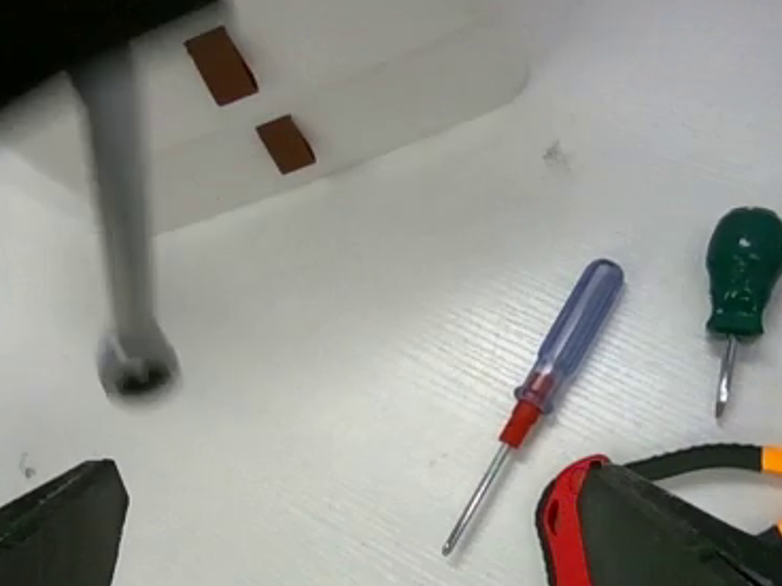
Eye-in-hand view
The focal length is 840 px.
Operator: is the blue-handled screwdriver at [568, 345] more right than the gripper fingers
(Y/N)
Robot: Y
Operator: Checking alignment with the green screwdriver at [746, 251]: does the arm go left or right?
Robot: right
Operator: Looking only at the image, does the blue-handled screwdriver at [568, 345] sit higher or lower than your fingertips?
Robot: higher
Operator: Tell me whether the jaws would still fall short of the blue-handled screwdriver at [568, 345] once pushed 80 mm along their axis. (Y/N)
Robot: Y
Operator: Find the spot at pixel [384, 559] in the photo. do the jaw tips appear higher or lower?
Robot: higher
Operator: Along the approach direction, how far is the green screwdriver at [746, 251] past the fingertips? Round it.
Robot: 20 cm
